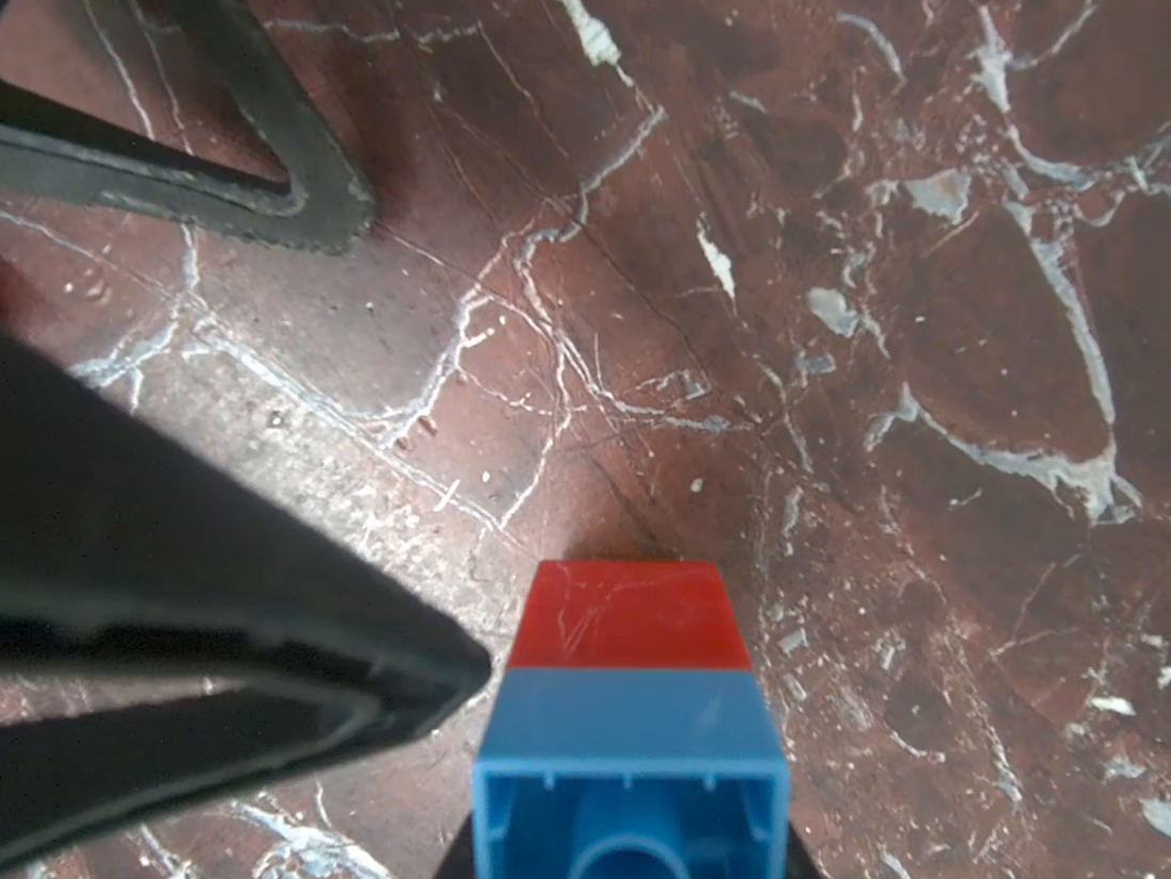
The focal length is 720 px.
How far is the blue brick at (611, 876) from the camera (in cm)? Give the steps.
Real size ≈ 3.2 cm
Endpoints: (478, 876), (781, 876)
Apparent size = 781 − 478 = 303 px
Distance from the camera = focal length × real size ÷ apparent size = 720 × 3.2 ÷ 303 = 7.6 cm
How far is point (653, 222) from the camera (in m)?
0.156
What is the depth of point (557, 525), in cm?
17.0
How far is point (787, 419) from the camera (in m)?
0.165
